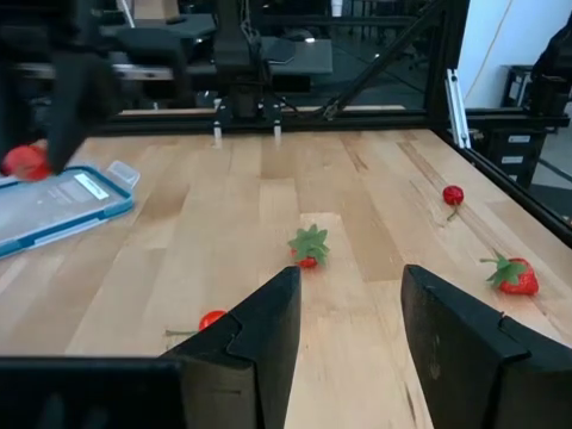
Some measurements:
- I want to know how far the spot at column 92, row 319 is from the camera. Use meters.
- 0.319 m
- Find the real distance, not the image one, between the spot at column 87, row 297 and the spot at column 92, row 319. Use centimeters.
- 3.1 cm
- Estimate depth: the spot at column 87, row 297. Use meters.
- 0.342 m
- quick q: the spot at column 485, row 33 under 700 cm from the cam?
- Yep
